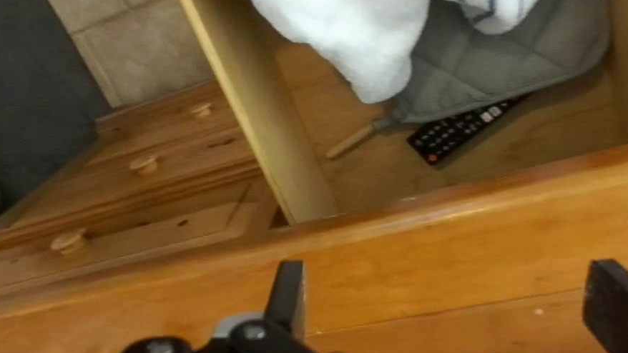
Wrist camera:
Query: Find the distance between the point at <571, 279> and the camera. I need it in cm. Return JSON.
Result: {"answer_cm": 34.5}
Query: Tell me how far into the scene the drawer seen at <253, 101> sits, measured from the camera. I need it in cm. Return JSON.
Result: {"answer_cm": 52.5}
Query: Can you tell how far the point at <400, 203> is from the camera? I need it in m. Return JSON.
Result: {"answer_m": 0.383}
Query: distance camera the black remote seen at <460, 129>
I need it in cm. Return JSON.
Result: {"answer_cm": 57.4}
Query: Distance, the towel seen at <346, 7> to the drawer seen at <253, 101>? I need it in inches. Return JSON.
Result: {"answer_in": 5.8}
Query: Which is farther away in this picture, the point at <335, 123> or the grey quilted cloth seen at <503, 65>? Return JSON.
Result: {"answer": "point at <335, 123>"}
